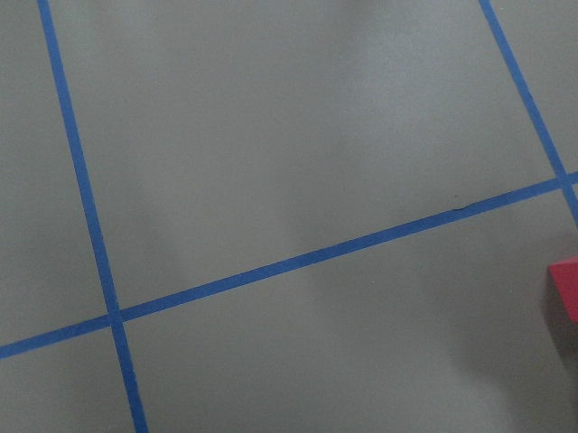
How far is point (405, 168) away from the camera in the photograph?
1.213 ft

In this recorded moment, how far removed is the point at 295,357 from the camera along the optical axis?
0.345m

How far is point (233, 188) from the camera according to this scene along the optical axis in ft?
1.203

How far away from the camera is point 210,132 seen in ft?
1.229

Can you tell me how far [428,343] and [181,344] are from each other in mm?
204

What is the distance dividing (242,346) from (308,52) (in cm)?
26.8

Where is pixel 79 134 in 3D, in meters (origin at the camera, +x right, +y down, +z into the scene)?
(-0.187, -0.075, 0.374)

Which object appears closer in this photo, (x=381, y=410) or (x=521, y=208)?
(x=381, y=410)

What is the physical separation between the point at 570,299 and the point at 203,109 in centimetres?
34.8

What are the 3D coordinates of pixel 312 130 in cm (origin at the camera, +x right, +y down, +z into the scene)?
(2.1, -7.9, 37.5)

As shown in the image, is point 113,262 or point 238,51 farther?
point 238,51

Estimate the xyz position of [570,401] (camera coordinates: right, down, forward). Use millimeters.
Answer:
(229, 150, 339)

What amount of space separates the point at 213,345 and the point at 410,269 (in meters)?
0.177

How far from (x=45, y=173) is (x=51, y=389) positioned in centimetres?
18.2

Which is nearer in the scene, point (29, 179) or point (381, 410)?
point (381, 410)

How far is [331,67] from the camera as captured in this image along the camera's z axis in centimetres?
38.4

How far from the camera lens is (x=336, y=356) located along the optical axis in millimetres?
345

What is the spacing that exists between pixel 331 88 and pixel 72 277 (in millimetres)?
280

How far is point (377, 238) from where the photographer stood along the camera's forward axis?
36.0 centimetres

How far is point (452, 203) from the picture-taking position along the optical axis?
14.35 inches

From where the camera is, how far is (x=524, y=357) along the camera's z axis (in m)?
0.345
